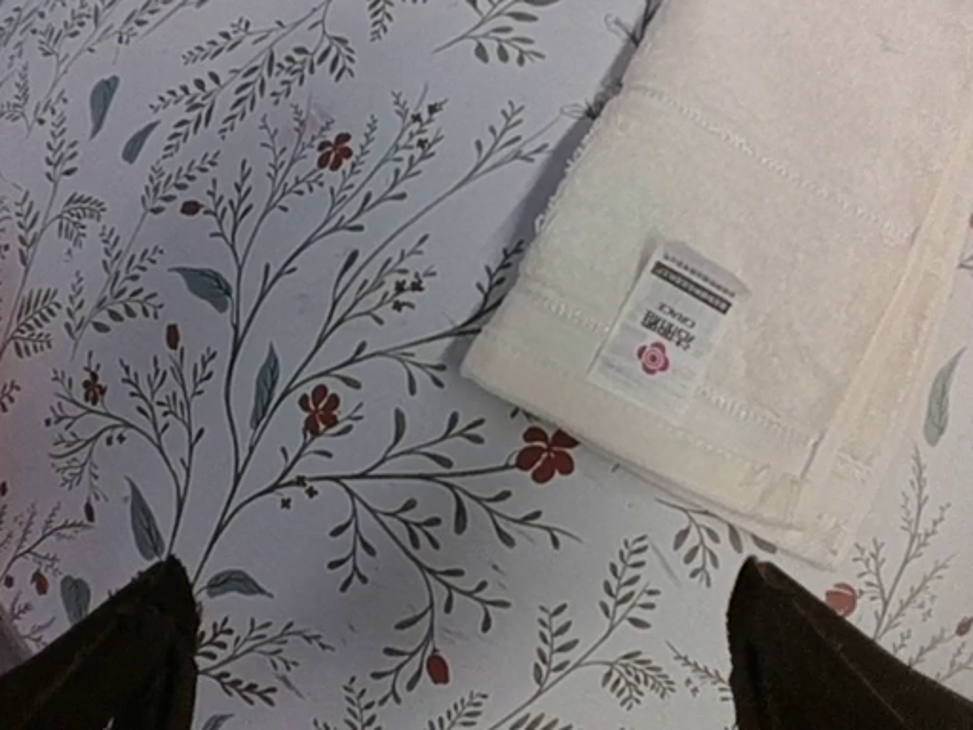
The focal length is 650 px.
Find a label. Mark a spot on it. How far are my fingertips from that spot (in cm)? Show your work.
Where the fingertips would meet: at (462, 606), depth ≈ 9.4 cm
Label: at (666, 333), depth ≈ 18.6 cm
Ahead = object depth − fingertip depth = 18.6 − 9.4 = 9.2 cm
Right of the fingertips ≈ 6.1 cm
Down from the fingertips ≈ -3.6 cm
Distance = √(ahead² + right² + down²) = √(9.2² + 6.1² + (-3.6)²) = 11.6 cm
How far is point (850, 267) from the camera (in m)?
0.176
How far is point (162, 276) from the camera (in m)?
0.235
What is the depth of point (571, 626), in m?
0.176
